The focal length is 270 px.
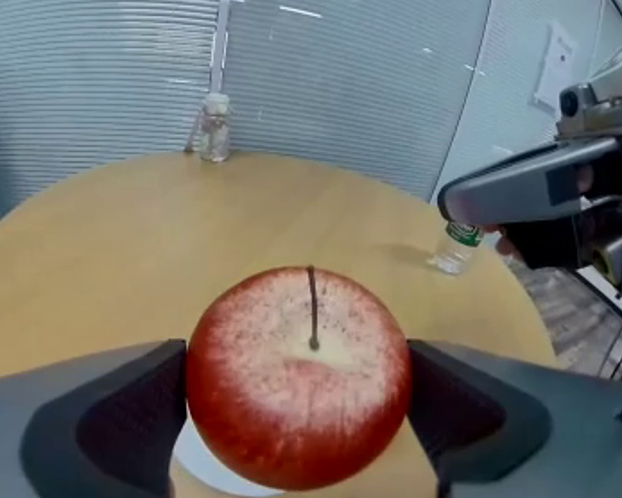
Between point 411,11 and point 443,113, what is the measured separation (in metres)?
0.470

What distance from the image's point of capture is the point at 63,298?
0.244 m

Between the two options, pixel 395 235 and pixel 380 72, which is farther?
pixel 380 72

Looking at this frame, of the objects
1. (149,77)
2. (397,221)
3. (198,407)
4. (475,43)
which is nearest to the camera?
(198,407)

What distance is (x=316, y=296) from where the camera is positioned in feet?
0.263

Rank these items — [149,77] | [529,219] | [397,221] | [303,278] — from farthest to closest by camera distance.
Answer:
[149,77] > [397,221] > [529,219] > [303,278]

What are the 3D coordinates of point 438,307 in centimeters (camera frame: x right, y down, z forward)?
(18.6, 8.8, 38.0)

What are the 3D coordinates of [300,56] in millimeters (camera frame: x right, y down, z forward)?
(-33, -681, 818)

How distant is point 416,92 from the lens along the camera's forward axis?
995mm

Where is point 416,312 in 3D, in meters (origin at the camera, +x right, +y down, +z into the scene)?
(0.146, 0.090, 0.362)

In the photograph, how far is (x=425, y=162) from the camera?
120.6cm

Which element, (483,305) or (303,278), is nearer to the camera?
(303,278)

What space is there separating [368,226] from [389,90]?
753 mm

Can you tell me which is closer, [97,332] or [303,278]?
[303,278]

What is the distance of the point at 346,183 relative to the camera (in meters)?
0.747

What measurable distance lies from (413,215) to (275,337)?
2.109 feet

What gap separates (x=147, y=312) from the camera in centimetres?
26.9

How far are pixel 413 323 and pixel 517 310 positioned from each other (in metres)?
0.226

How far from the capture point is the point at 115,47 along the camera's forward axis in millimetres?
634

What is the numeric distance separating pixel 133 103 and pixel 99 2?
381 mm

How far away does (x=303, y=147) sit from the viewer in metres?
1.021

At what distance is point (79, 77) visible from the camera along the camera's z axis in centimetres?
64.7

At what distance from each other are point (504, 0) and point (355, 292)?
1.635m
